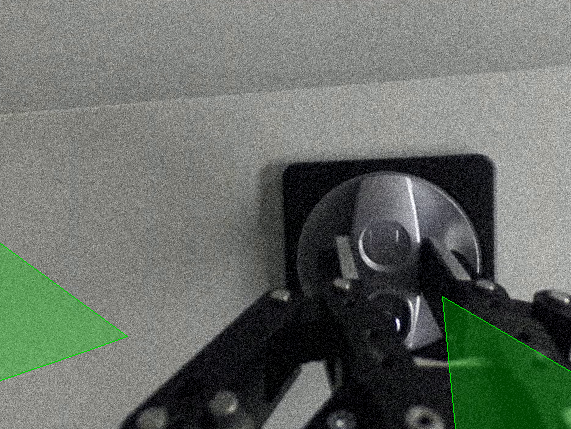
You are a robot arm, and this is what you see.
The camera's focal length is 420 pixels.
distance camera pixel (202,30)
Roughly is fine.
34 cm
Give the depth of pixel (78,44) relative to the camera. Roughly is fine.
36 cm
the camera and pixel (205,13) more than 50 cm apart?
no
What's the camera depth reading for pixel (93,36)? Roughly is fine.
35 cm
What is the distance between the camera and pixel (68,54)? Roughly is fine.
36 cm
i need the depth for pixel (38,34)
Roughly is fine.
36 cm
